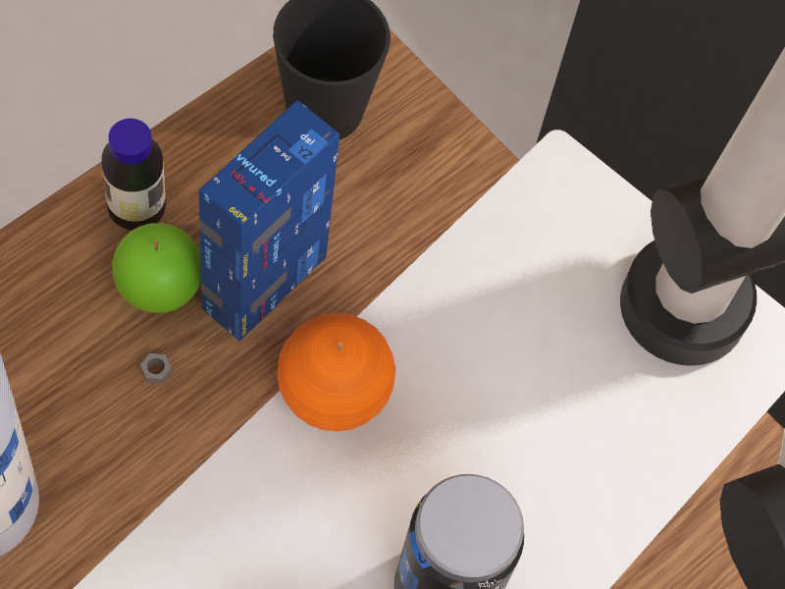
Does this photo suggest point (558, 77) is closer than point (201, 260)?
No

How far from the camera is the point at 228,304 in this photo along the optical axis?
126.6cm

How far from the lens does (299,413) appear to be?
1.243 metres

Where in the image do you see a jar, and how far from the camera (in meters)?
(462,537), 1.108 meters

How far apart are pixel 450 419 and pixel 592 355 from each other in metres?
0.119

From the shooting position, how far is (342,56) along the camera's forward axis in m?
1.381

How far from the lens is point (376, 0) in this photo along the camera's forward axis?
237.5 cm

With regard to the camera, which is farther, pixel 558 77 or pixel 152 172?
pixel 558 77

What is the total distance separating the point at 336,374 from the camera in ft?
4.001

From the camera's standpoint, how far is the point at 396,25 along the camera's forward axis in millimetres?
2361

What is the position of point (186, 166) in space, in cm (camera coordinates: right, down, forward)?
(-15.6, -9.7, 136.4)

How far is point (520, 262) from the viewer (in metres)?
1.352

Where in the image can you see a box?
(267, 219)

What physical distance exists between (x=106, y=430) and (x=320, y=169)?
0.812 ft

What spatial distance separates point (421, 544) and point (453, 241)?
31.7 centimetres

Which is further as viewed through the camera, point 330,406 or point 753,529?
point 330,406

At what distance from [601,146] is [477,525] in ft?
3.161

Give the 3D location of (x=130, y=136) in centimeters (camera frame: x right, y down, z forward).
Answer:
(-18.3, -11.0, 125.6)

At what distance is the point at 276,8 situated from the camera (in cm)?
235.7
